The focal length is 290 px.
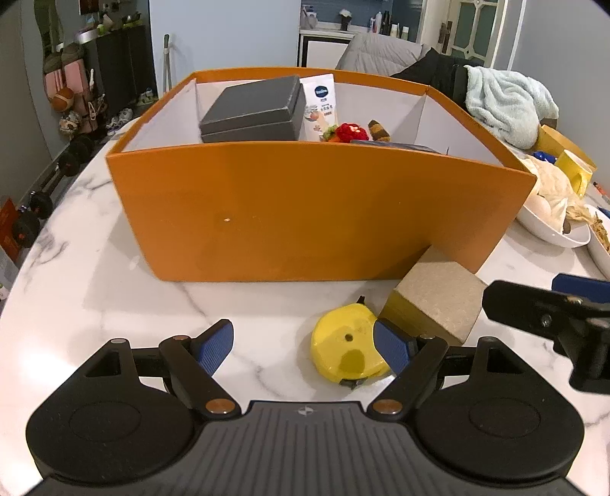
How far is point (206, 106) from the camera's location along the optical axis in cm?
29.2

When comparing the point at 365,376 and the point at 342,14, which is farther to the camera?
the point at 342,14

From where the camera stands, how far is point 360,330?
0.559 feet

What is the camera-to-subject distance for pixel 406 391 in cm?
6.6

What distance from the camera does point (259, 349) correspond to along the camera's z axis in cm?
18.3

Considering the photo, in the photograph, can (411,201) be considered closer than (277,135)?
Yes

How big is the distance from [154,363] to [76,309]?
174 mm

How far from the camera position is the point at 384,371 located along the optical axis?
164 mm

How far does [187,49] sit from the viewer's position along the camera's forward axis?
1.26 m

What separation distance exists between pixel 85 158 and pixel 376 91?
2.38 metres

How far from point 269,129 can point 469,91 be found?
0.67 metres

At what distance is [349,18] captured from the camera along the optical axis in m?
1.57

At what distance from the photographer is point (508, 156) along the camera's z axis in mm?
180

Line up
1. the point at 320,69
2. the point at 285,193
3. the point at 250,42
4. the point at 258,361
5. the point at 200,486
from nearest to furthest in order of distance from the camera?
the point at 200,486 → the point at 285,193 → the point at 258,361 → the point at 320,69 → the point at 250,42

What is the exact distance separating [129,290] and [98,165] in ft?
0.88

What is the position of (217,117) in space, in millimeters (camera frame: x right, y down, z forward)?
(-65, -101, 184)

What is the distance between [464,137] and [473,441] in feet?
0.93

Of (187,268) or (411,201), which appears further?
(187,268)

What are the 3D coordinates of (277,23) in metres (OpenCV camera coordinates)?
(-0.164, -1.353, 1.244)

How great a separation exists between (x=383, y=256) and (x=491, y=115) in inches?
23.61

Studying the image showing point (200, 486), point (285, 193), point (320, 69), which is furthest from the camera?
point (320, 69)

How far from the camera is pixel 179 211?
15.8cm

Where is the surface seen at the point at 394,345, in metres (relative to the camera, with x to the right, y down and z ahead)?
(0.037, 0.037, 0.110)
